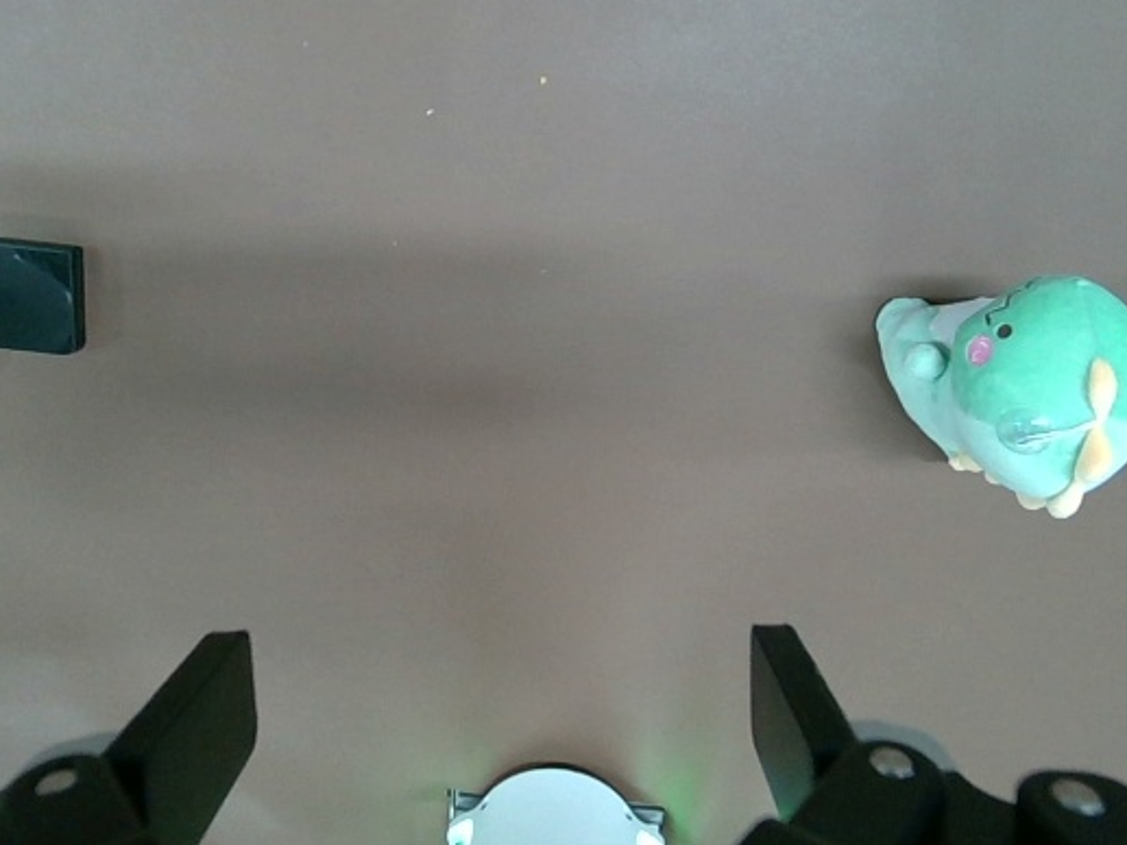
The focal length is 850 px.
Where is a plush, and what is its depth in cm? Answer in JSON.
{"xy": [1029, 382], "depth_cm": 44.3}
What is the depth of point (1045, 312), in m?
0.45
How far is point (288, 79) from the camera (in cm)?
59.4
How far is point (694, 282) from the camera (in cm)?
61.0
